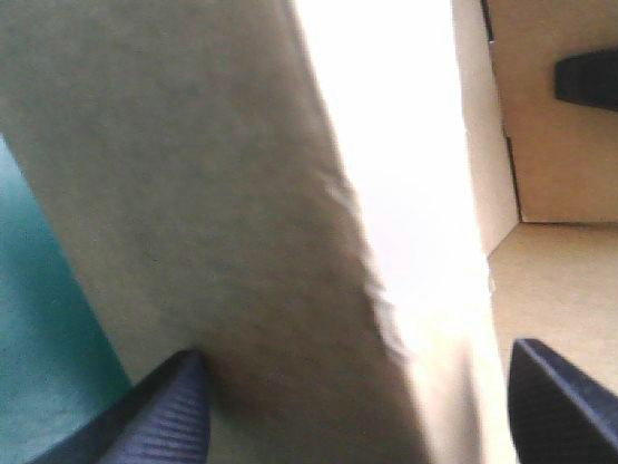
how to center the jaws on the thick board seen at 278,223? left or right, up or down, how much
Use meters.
left 0.01 metres; up 0.04 metres
